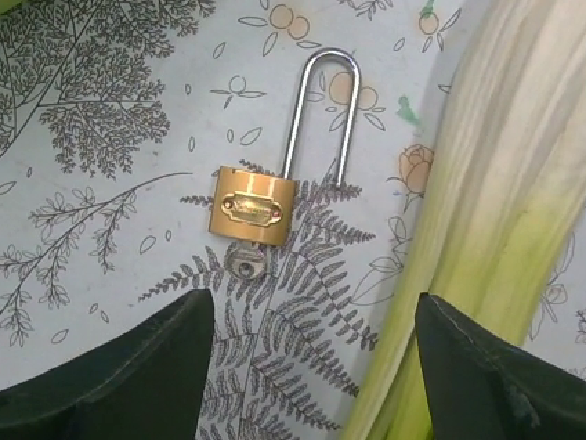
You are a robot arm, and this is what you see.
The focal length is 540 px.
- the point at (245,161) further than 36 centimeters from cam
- Nope.
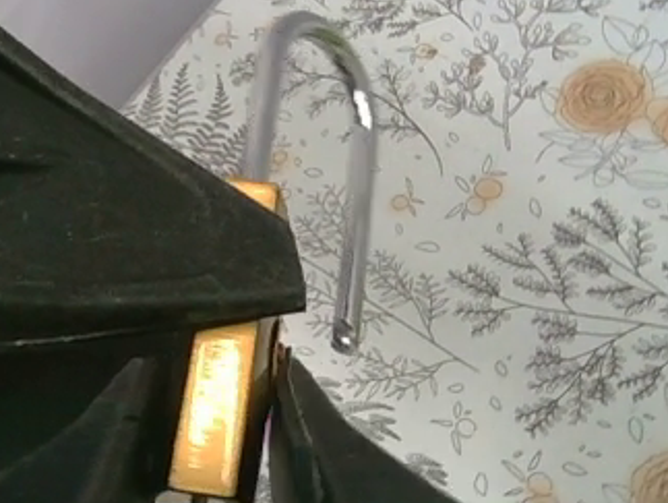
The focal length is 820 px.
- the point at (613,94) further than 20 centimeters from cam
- Yep.
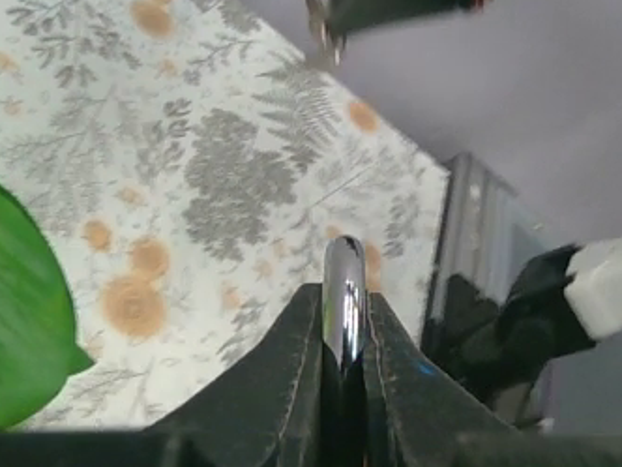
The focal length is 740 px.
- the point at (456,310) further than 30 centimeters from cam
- Yep.
